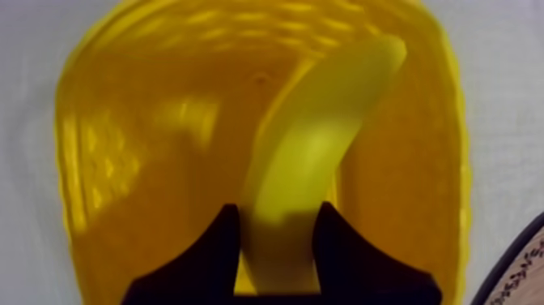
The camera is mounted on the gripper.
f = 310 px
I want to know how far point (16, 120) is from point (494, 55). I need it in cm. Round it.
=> 48
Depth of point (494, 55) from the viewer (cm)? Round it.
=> 23
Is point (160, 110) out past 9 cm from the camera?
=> yes
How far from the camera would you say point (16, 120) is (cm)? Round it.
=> 25
